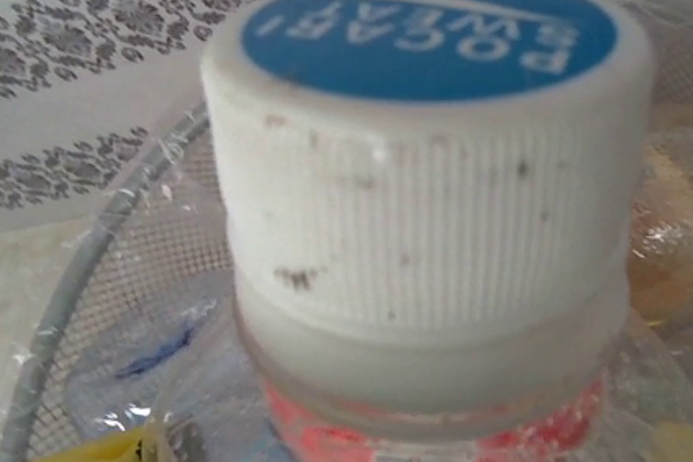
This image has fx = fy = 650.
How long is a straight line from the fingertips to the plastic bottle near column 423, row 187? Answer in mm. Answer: about 54 mm
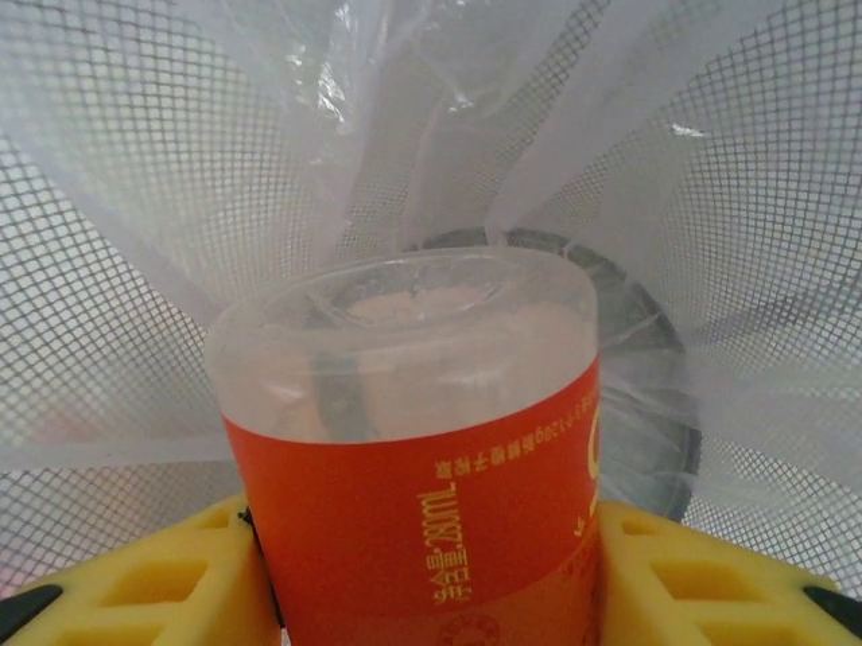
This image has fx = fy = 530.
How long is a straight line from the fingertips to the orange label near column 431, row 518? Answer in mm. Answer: about 34 mm
